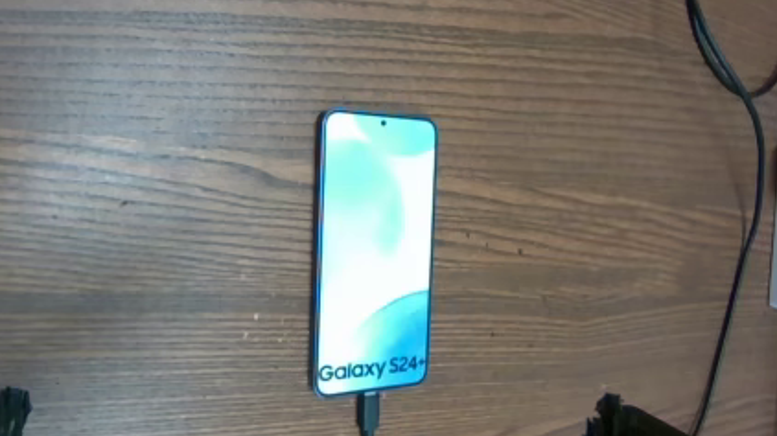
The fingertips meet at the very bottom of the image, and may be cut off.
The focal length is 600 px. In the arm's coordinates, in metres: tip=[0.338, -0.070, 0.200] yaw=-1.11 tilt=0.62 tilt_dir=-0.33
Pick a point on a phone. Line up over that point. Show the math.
Phone: pixel (376, 160)
Going straight down, the gripper lands at: (110, 272)
Gap right in the image ≈ 0.142 m
Gap up in the image ≈ 0.058 m
Image right, in the arm's axes = (cos(yaw), sin(yaw)) = (cos(-1.11), sin(-1.11)) = (0.445, -0.896)
Image up, in the arm's axes = (-sin(yaw), cos(yaw)) = (0.896, 0.445)
Move = gap right × image right + gap up × image up = 0.142 × (0.445, -0.896) + 0.058 × (0.896, 0.445) = (0.115, -0.101) m
New position = tip + move = (0.338, -0.070) + (0.115, -0.101) = (0.453, -0.171) m
Length of the move = √(0.115² + (-0.101)²) = 0.153 m
Already lined up (within 0.02 m)? 0.153 ≥ 0.02, so no
